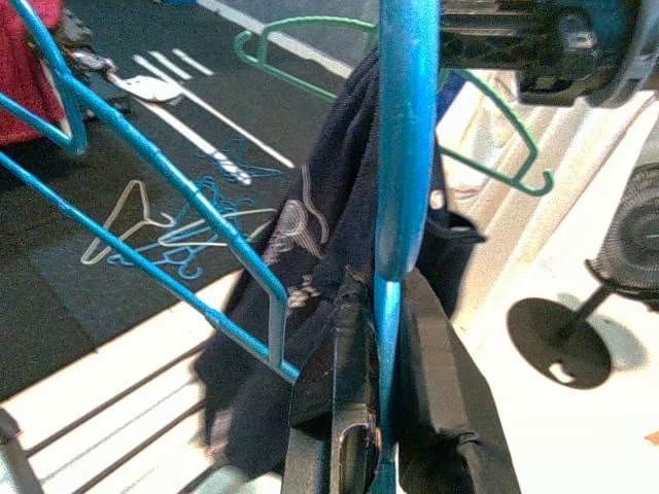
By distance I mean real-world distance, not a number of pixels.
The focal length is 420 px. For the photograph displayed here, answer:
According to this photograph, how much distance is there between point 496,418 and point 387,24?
61 mm

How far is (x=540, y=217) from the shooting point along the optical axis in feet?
2.42

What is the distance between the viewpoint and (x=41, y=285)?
1002mm

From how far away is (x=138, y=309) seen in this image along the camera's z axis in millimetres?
1012

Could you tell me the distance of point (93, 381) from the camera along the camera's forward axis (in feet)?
2.88

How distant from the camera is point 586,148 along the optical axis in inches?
26.58

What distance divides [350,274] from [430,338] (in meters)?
0.02

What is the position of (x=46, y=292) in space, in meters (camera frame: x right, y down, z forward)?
(-0.681, 0.109, 0.992)

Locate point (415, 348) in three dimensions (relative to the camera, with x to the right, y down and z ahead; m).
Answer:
(0.014, 0.018, 0.072)

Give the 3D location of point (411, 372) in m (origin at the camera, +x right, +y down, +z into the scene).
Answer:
(0.013, 0.021, 0.070)

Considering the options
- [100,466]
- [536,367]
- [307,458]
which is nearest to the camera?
[307,458]

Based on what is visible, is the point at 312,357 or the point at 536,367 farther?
the point at 536,367

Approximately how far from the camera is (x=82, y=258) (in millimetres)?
1079

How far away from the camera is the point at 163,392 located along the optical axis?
886 millimetres

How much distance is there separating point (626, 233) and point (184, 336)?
1059 millimetres

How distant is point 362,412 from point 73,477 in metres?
0.92

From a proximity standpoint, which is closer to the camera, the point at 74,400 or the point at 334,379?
the point at 334,379

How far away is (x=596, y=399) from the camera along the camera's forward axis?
1.06m

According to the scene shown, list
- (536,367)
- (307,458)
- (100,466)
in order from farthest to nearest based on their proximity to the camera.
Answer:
(536,367) > (100,466) > (307,458)

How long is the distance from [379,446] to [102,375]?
996 millimetres

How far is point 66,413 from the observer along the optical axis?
0.82 m

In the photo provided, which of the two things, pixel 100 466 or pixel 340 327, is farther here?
pixel 100 466
